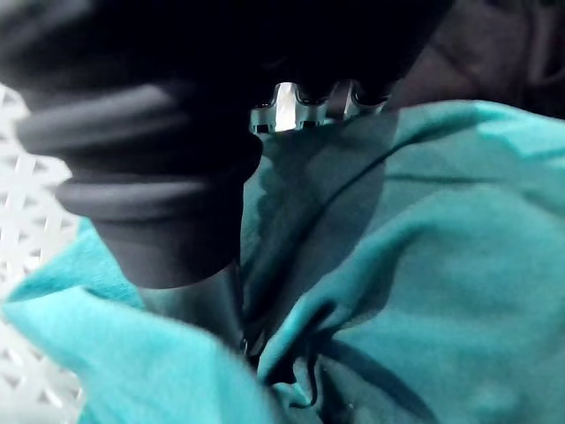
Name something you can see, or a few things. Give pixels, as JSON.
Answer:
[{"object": "teal cloth", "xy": [440, 264]}]

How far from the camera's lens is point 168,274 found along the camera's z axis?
0.062m

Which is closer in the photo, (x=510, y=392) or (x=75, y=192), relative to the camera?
(x=75, y=192)

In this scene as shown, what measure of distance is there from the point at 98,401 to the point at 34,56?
91 mm

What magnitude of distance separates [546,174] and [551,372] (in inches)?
2.99

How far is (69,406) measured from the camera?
10.5cm

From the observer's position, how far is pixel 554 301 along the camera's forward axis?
99 millimetres

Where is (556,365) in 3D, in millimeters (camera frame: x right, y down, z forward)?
(102, 53, 94)

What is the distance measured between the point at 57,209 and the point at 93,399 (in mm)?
74

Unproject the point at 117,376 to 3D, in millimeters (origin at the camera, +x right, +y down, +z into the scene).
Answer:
(-43, 43, 73)

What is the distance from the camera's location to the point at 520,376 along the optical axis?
0.094 metres

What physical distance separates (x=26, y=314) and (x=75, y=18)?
9.4cm

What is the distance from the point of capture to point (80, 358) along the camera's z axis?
0.078m

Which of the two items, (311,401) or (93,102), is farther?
(311,401)

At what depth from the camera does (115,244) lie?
0.058 m

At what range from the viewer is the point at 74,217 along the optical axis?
11.1cm

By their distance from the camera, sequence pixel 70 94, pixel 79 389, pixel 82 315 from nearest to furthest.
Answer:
pixel 70 94 < pixel 82 315 < pixel 79 389

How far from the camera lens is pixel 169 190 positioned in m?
0.052
